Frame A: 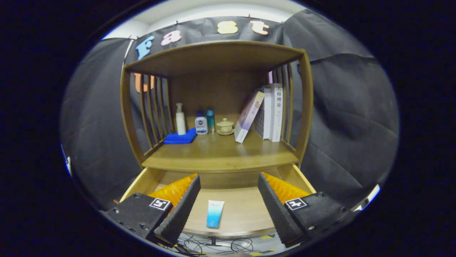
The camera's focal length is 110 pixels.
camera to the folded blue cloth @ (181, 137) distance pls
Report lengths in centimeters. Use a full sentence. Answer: Measured from the camera, the folded blue cloth @ (181, 137) is 49.3 cm away.
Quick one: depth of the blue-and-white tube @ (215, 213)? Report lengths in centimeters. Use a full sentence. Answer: Measured from the camera, the blue-and-white tube @ (215, 213) is 24.6 cm away.
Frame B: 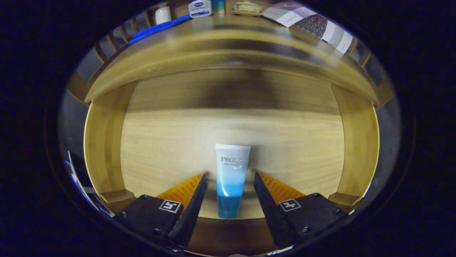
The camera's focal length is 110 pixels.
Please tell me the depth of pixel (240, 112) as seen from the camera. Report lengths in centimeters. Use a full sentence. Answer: The depth of pixel (240, 112) is 17.5 cm.
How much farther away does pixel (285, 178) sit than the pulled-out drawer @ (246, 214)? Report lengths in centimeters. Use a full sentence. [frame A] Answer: The depth offset of pixel (285, 178) relative to the pulled-out drawer @ (246, 214) is 10.2 cm.
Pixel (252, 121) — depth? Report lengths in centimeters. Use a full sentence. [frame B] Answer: Pixel (252, 121) sits 17.3 cm from the camera.
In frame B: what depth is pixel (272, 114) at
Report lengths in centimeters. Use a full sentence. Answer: The estimated depth of pixel (272, 114) from the camera is 17.4 cm.
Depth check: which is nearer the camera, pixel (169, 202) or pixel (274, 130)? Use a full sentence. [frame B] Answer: Of pixel (169, 202) and pixel (274, 130), the shallower in depth is pixel (169, 202).
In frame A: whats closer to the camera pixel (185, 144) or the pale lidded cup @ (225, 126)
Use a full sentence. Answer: Weighing pixel (185, 144) against the pale lidded cup @ (225, 126) for camera distance, the nearer is pixel (185, 144).
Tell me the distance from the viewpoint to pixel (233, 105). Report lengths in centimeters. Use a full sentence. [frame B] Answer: In camera coordinates, pixel (233, 105) has a depth of 17.6 cm.
